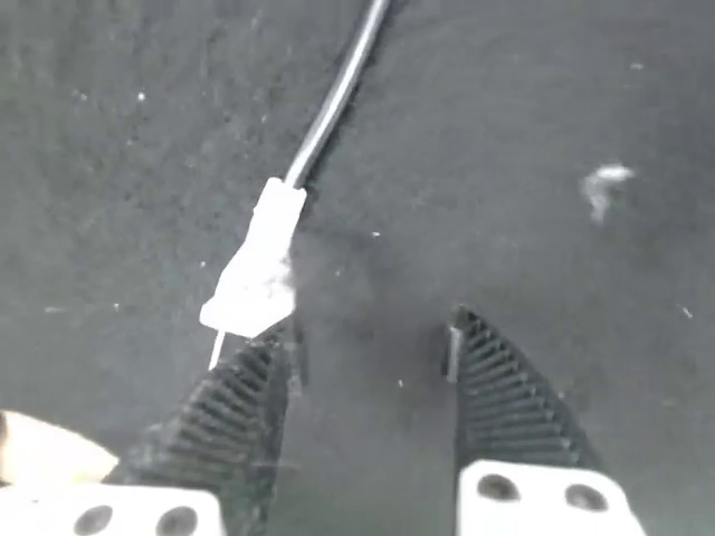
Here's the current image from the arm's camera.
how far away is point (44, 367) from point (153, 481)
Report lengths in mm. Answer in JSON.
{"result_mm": 81}
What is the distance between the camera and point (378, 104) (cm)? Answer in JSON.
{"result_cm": 11.6}
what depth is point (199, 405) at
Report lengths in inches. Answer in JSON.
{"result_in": 3.7}
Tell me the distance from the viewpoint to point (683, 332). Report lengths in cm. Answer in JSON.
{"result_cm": 14.5}
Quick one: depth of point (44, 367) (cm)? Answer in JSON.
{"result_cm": 13.9}
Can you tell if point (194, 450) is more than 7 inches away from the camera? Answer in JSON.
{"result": false}
